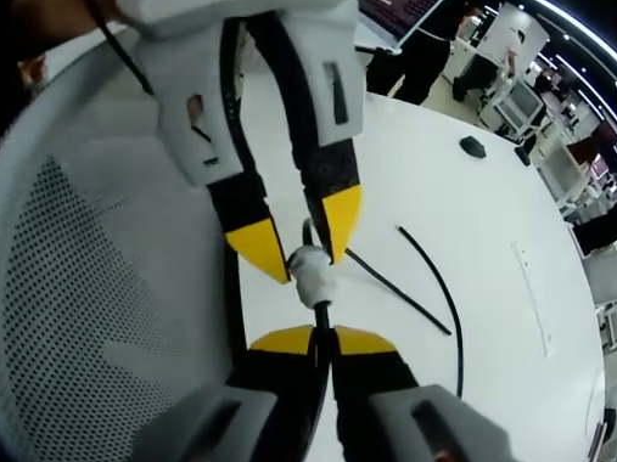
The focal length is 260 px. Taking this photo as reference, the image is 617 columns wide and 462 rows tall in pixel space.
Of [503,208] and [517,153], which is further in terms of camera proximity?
[517,153]

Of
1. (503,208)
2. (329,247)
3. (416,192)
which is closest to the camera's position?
(329,247)

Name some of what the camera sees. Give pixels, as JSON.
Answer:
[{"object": "black cable", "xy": [319, 314]}]

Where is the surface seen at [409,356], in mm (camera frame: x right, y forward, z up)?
(124, 279, -162)

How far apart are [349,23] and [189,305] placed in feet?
0.878

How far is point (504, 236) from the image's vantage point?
1.474 ft

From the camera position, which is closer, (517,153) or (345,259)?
(345,259)

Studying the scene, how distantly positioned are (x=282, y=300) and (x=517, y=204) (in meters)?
0.683

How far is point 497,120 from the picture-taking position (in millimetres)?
2364

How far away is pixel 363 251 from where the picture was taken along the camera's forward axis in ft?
1.115

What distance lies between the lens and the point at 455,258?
378 millimetres

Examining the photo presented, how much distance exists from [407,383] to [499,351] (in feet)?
1.344

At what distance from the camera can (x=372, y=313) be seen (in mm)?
299

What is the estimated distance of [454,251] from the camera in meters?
0.385

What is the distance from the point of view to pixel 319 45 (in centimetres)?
7.9

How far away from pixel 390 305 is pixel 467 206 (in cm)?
30.6

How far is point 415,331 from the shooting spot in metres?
0.299

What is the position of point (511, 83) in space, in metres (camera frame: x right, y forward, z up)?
(2.136, 1.729, 1.543)
